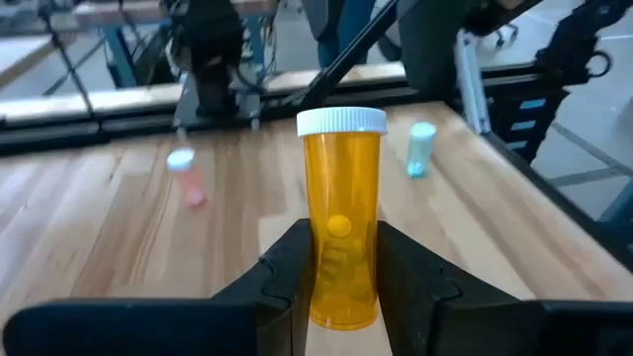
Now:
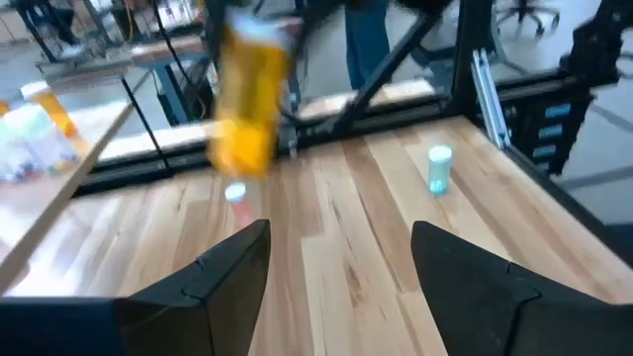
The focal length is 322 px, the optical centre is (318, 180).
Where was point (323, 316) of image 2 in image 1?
hidden
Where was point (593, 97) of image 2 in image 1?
[566, 94]
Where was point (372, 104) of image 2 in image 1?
[345, 80]
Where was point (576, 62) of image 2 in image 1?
[551, 56]
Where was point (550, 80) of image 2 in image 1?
[525, 74]
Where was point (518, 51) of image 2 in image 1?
[480, 59]
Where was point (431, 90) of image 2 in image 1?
[408, 72]
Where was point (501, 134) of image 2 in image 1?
[482, 119]
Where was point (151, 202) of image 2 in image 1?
[76, 171]
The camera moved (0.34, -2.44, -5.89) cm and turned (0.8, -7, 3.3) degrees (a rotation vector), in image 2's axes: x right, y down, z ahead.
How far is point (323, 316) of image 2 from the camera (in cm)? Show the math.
In image 1: hidden, so can't triangulate
Estimated depth ≈ 31.5 cm
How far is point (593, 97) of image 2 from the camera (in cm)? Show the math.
In image 1: (566, 94)
Lens distortion: small
Corrected for the turn = (566, 94) rotated by (-0.8, 7, -3.3) degrees = (628, 73)
Disparity in x = 628 - 593 = 35 px
Pixels from centre = 628 - 318 = 310 px
Depth = (focal length · move right - pixels from centre · move ahead) / disparity = (322 · 0.34 - 310 · (-5.89)) / 35 = (109.48 - (-1825.9)) / 35 = 1935.38 / 35 = 55.3 cm
